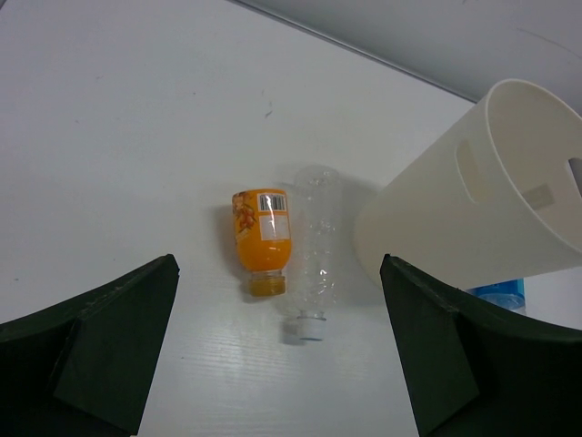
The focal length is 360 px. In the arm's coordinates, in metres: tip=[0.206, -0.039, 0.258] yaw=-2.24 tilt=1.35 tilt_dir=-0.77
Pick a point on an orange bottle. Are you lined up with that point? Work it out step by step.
Orange bottle: at (259, 209)
Where the gripper would land if it went straight down: (188, 341)
Gap right in the image ≈ 0.049 m
Gap up in the image ≈ 0.127 m
Image right, in the arm's axes = (cos(yaw), sin(yaw)) = (cos(-2.24), sin(-2.24)) = (-0.620, -0.784)
Image up, in the arm's axes = (-sin(yaw), cos(yaw)) = (0.784, -0.620)
Move = gap right × image right + gap up × image up = 0.049 × (-0.620, -0.784) + 0.127 × (0.784, -0.620) = (0.069, -0.117) m
New position = tip + move = (0.206, -0.039) + (0.069, -0.117) = (0.275, -0.156) m
Distance to move = √(0.069² + (-0.117)²) = 0.136 m
Lined up (within 0.02 m)? 0.136 ≥ 0.02, so no
